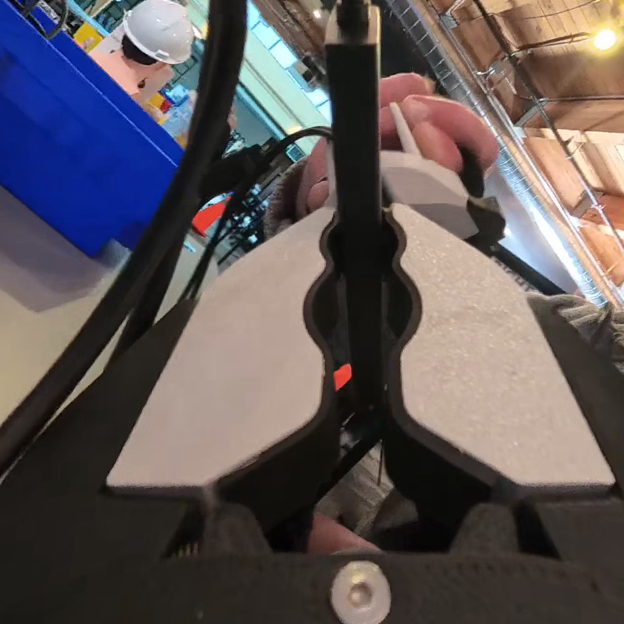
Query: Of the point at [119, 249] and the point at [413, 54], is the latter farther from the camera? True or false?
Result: True.
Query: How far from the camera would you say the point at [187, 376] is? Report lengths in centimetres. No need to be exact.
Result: That's 8 centimeters.
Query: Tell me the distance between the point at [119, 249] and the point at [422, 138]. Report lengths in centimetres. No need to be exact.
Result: Around 36 centimeters, point to point.
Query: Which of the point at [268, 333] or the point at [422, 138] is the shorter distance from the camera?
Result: The point at [268, 333] is closer.
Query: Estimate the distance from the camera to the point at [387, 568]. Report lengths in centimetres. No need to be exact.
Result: It's 5 centimeters away.
